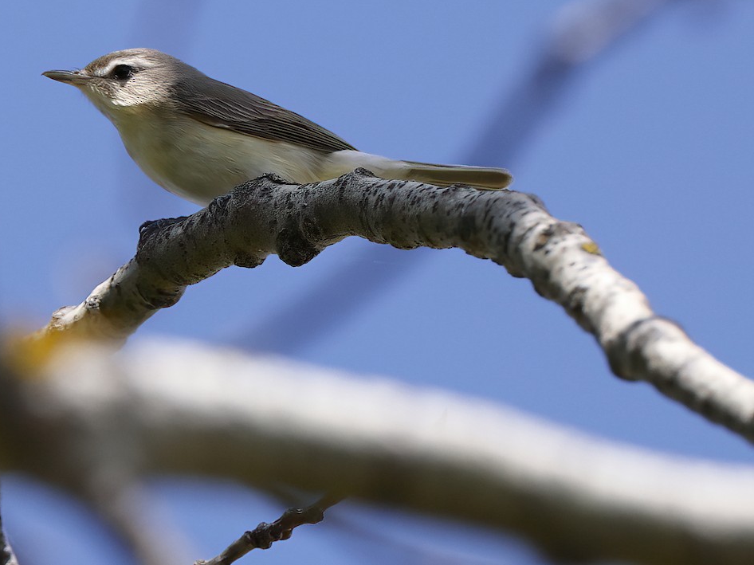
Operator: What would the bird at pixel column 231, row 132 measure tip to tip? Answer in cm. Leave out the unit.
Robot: 11.8
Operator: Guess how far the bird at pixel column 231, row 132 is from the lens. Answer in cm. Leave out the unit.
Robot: 37.1
